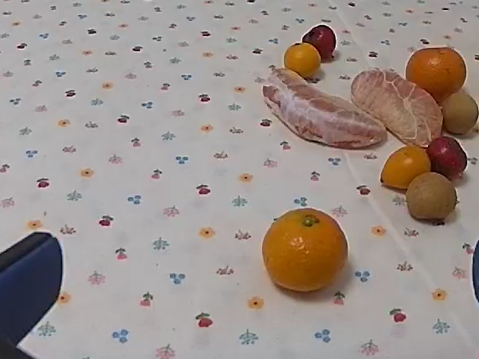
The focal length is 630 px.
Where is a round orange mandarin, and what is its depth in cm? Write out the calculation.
Position in the image: (305, 251)
Edges: (298, 208), (311, 292)
Size in the image = √((311 − 298)² + (292 − 208)²) = 85 px
Physical size ≈ 3.9 cm
Depth = focal length × physical size / size in the image = 630 × 3.9 / 85 = 28.9 cm
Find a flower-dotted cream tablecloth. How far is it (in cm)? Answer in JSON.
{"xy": [126, 117], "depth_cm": 38.3}
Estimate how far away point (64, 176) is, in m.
0.332
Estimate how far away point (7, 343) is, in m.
0.073
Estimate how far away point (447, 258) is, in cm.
30.6
